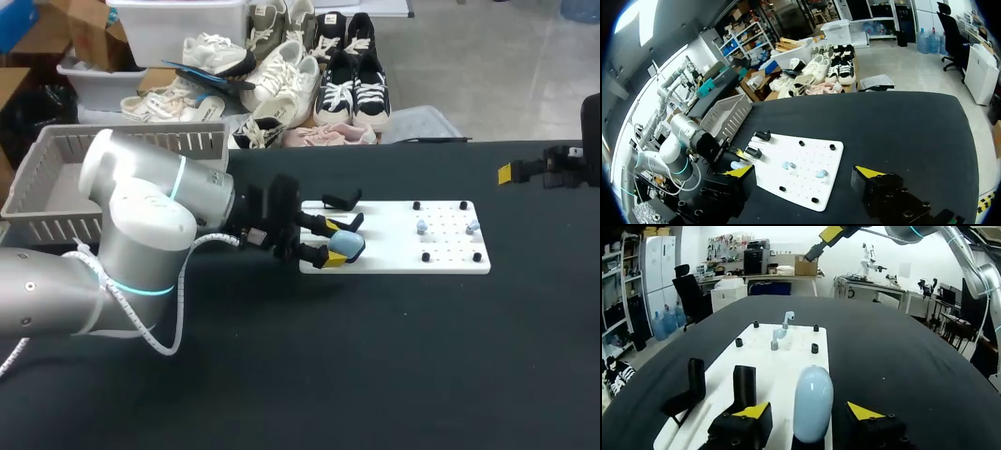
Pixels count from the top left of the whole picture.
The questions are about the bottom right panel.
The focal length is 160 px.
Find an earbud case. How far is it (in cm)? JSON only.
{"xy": [812, 398], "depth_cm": 8.6}
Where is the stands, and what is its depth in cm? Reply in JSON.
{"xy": [744, 383], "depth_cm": 12.4}
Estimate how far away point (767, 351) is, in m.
0.230
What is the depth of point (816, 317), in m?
0.404
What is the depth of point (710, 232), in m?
2.376
